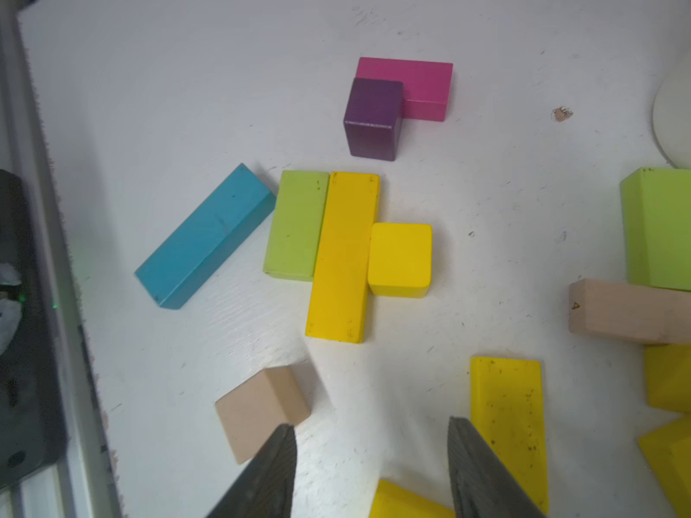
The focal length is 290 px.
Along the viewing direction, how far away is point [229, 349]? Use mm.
Approximately 167 mm.
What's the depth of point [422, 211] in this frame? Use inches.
6.9 in or so.
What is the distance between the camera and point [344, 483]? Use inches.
That's 5.6 in.
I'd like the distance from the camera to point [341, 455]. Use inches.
Around 5.7 in.
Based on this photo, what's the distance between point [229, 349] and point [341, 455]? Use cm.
Best guess: 8.2 cm.
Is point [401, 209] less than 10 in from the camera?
yes
